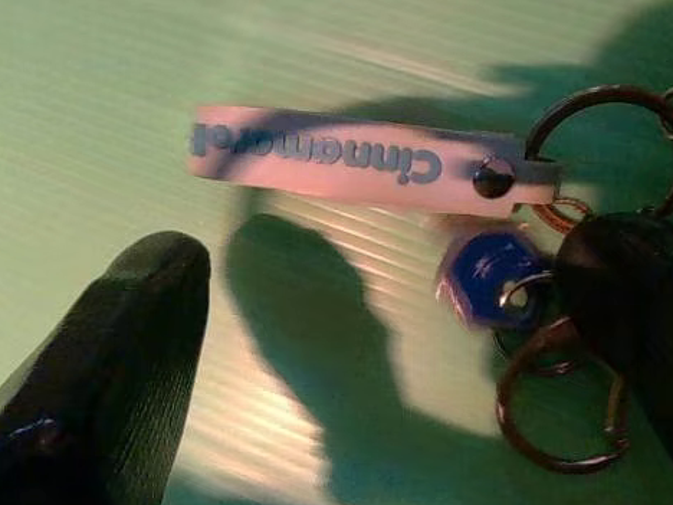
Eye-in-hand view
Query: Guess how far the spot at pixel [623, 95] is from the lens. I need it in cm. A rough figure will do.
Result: 9 cm
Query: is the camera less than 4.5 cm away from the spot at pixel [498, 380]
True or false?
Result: false
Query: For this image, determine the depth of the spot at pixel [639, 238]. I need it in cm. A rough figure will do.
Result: 8 cm
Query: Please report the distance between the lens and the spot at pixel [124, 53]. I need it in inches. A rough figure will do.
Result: 5 in
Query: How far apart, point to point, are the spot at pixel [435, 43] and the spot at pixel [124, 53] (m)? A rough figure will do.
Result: 0.06 m
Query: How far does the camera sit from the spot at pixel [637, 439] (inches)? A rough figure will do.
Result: 4 in
